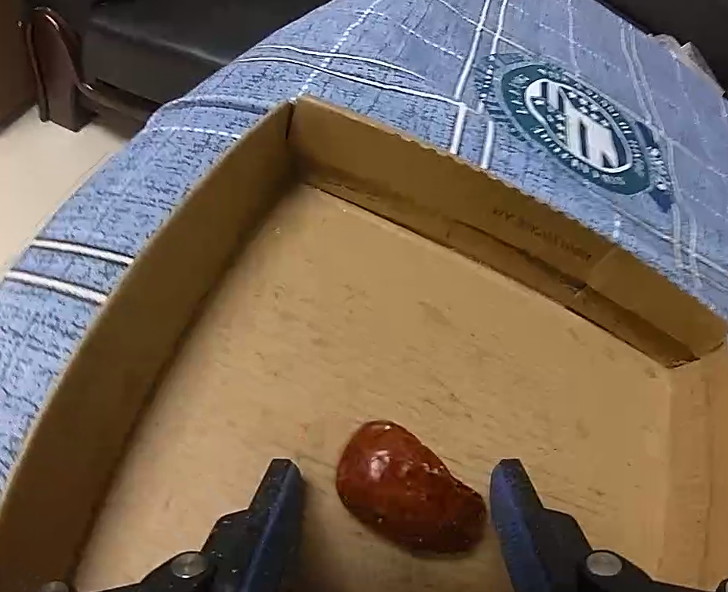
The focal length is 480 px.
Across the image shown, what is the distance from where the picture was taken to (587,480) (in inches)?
5.85

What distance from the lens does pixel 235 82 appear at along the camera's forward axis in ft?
0.673

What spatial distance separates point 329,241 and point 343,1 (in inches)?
7.96

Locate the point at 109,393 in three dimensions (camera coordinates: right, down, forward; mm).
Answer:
(-65, 23, 108)

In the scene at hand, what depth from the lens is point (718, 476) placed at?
0.137 meters

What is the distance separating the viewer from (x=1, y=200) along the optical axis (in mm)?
968

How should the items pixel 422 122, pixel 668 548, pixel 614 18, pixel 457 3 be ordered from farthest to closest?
pixel 614 18
pixel 457 3
pixel 422 122
pixel 668 548

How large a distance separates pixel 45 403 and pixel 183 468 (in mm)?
46

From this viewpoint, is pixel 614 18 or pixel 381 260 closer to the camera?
pixel 381 260

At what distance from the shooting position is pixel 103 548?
0.101 meters

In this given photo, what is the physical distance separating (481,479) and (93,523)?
0.115 meters

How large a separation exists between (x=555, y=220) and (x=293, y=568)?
14.1 cm

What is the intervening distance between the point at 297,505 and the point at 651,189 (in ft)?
0.925

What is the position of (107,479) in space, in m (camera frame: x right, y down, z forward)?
(-0.070, 0.047, 0.110)

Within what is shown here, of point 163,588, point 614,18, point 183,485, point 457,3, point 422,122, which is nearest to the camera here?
point 163,588

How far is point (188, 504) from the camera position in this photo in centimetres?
11.4

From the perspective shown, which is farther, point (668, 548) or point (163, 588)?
point (668, 548)

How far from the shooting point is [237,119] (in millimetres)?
188

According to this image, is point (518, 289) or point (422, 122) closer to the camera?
point (518, 289)

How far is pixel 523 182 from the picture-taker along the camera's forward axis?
221 mm

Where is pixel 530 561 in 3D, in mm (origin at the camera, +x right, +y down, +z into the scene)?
(31, 49, 76)

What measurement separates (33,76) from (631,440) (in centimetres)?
153.1

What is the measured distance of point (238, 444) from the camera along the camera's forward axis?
0.126 m
